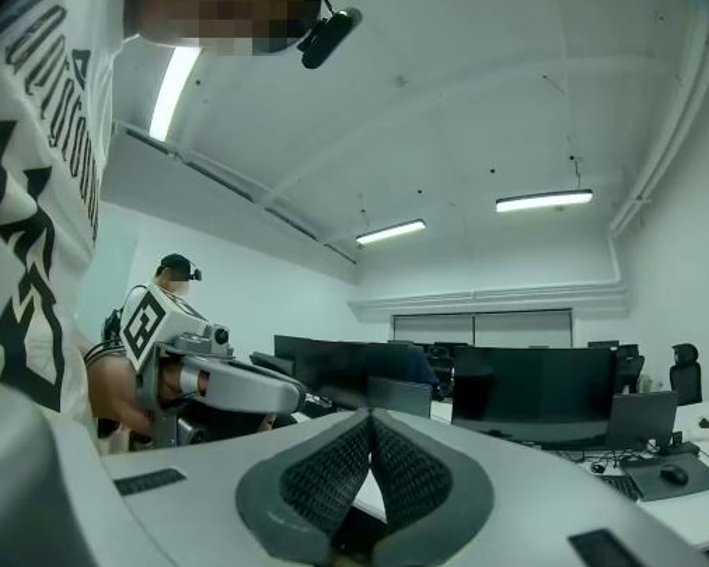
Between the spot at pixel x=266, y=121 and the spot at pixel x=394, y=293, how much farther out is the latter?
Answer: ~7.3ft.
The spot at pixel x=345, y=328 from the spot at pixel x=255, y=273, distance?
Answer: ~7.1ft.
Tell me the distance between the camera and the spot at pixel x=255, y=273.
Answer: ~10.4ft.
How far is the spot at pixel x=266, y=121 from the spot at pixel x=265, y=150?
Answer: ~1.6ft.
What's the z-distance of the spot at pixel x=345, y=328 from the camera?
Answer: ~14.6ft.
